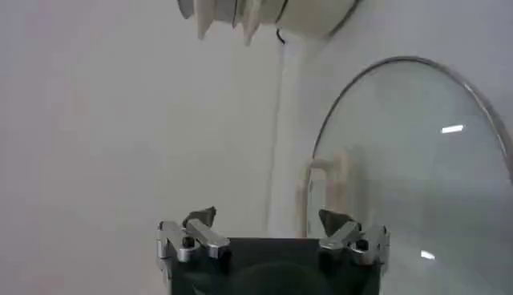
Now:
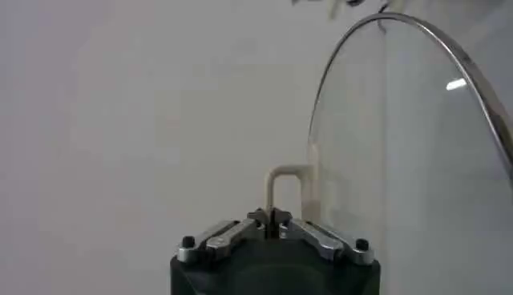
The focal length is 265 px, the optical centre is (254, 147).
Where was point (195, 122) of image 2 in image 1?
[104, 99]
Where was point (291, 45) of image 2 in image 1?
[199, 41]
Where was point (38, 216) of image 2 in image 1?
out of view
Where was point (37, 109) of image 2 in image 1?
out of view
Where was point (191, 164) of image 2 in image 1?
[97, 138]
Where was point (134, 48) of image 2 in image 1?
[41, 17]
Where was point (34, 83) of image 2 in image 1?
out of view
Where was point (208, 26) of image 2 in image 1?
[123, 10]
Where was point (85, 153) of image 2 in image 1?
out of view
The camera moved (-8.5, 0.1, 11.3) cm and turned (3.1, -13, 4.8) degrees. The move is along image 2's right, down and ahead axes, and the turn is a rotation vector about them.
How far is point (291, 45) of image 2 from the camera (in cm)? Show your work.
Match in image 1: (199, 41)
Lens distortion: small
Without the rotation = (199, 41) rotated by (-3.1, 13, -4.8) degrees = (253, 62)
Disparity in x = 253 - 291 = -38 px
Pixels from centre = 253 - 254 = -1 px
Depth = (focal length * move right - pixels from centre * move ahead) / disparity = (265 * (-8.5) - (-1) * 11.3) / (-38) = (-2252.5 - (-11.3)) / (-38) = -2241.2 / (-38) = 59.0 cm
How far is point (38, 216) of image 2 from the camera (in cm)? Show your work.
Match in image 1: out of view, so can't triangulate
Depth by eye: about 57.4 cm
